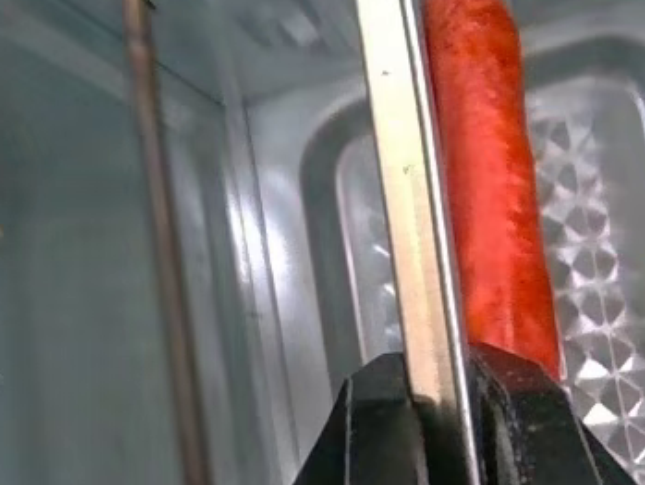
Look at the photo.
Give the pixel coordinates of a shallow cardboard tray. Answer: I don't see any shallow cardboard tray in this image.
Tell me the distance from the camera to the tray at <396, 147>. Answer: Maybe 8.0 cm.
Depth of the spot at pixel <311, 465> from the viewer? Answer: Around 6.9 cm.
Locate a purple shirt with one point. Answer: No purple shirt in view, so I can't say.
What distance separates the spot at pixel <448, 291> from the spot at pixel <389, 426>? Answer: About 1.5 cm.
